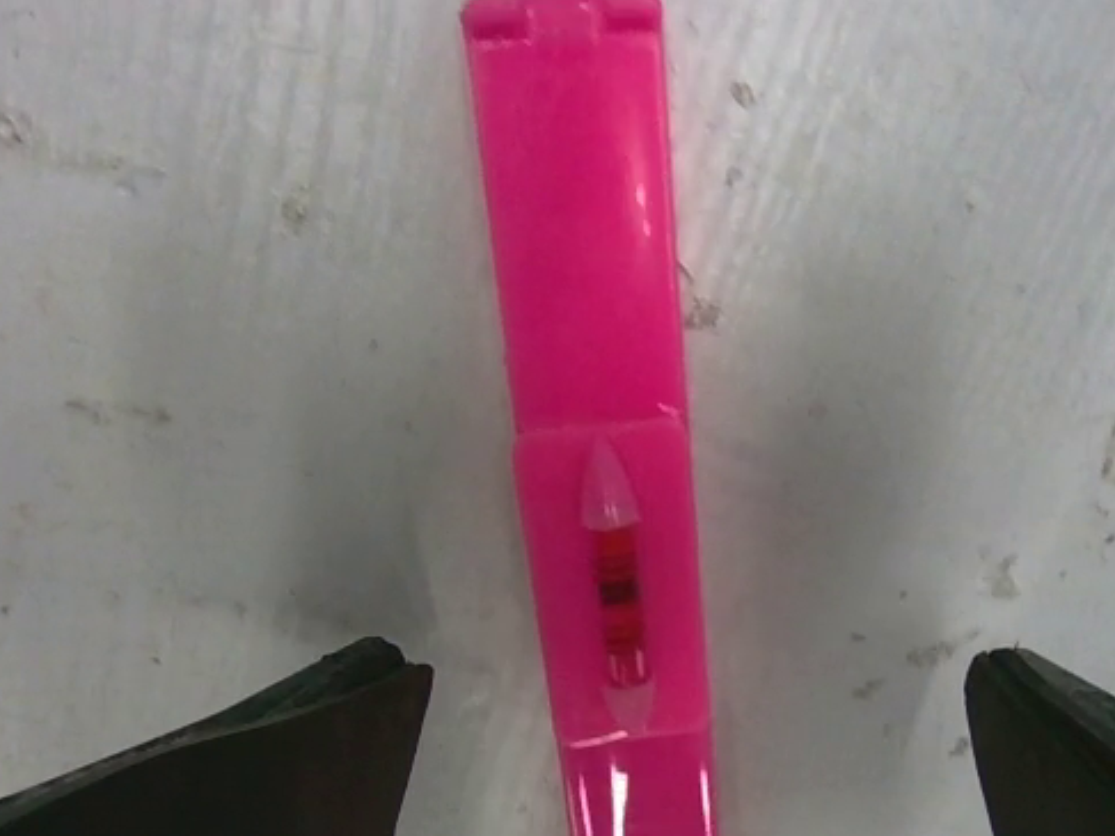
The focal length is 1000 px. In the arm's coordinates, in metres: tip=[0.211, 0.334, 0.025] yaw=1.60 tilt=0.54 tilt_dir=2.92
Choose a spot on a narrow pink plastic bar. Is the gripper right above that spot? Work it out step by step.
Narrow pink plastic bar: at (564, 46)
Going straight down, the gripper lands at: (687, 655)
Gap right in the image ≈ -0.015 m
Gap up in the image ≈ 0.084 m
Image right, in the arm's axes = (cos(yaw), sin(yaw)) = (cos(1.60), sin(1.60)) = (-0.029, 1.000)
Image up, in the arm's axes = (-sin(yaw), cos(yaw)) = (-1.000, -0.029)
Move = gap right × image right + gap up × image up = -0.015 × (-0.029, 1.000) + 0.084 × (-1.000, -0.029) = (-0.084, -0.017) m
Goal = tip + move = (0.211, 0.334) + (-0.084, -0.017) = (0.127, 0.317) m
Length of the move = √((-0.084)² + (-0.017)²) = 0.086 m
Lined up (within 0.02 m)? 0.086 ≥ 0.02, so no
